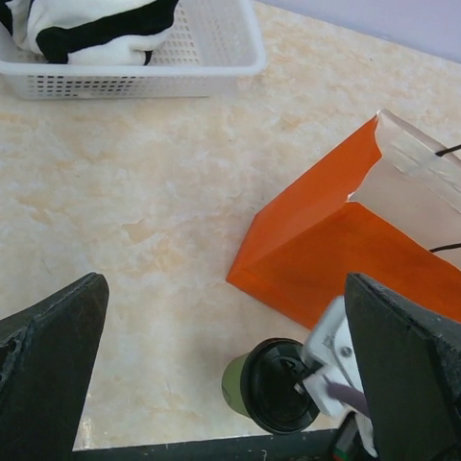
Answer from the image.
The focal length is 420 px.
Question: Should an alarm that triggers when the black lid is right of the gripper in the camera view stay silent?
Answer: No.

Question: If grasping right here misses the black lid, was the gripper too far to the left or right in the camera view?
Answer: Left.

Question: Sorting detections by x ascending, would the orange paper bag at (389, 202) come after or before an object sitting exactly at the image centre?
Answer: After.

